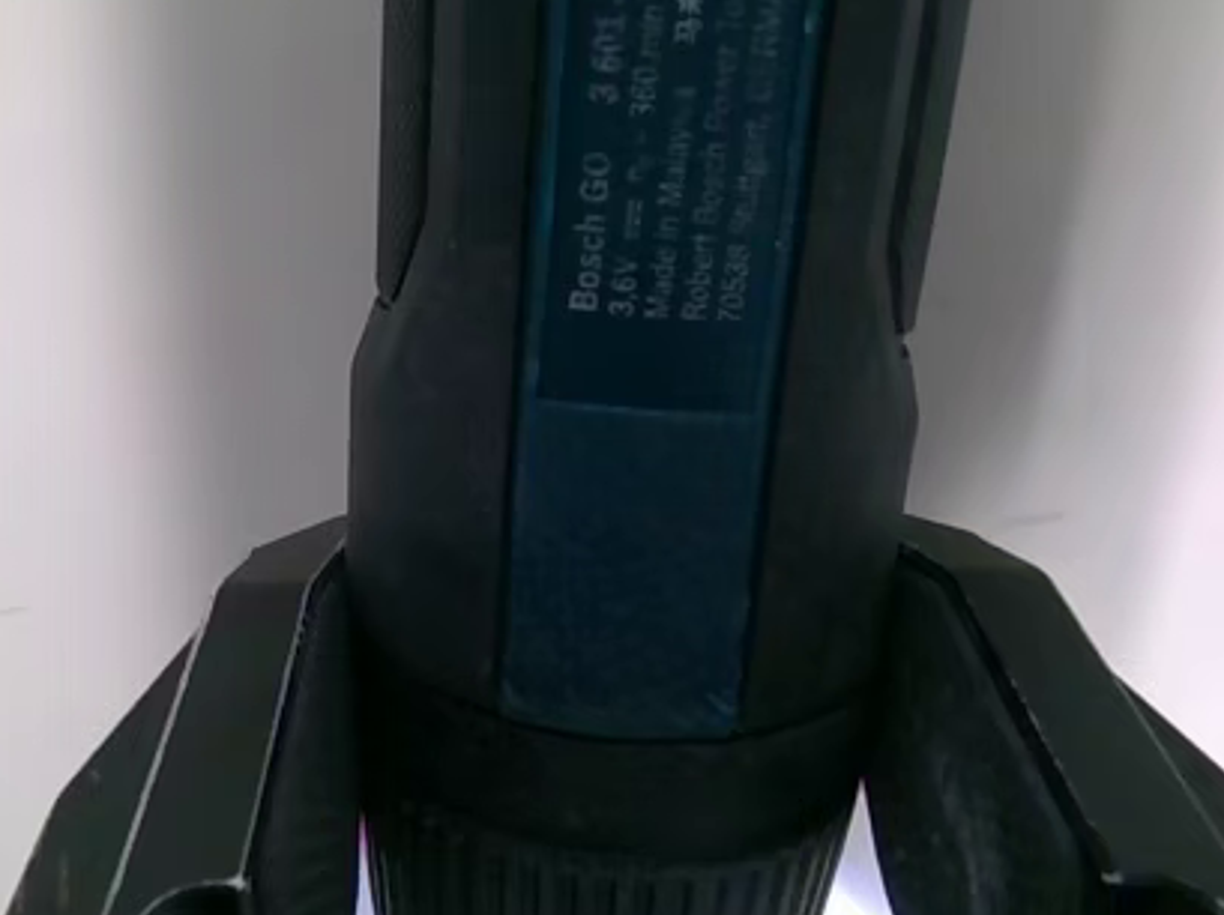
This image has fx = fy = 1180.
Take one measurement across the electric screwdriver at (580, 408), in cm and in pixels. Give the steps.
True size ≈ 3.5 cm
Edges: (356, 394), (914, 429)
Apparent size = √((914 - 356)² + (429 - 394)²) = 559 px
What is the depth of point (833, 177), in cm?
6.3
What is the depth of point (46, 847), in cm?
6.2
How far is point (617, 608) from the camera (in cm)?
7.1
